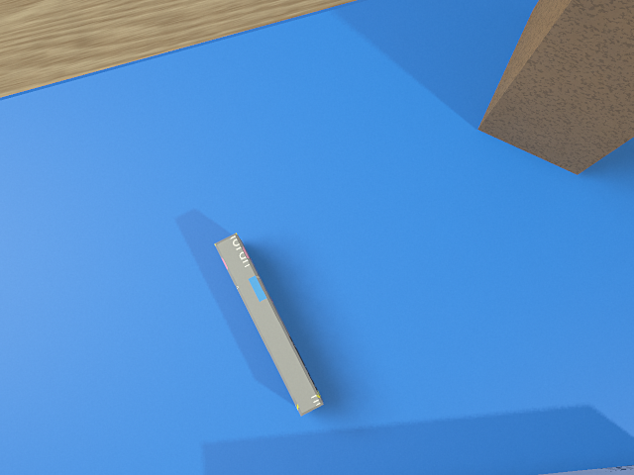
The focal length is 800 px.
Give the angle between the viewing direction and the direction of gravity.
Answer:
8°
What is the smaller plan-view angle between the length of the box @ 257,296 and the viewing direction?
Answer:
28°
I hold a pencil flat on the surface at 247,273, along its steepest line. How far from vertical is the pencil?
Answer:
89°
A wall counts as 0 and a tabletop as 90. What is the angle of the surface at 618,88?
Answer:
0°
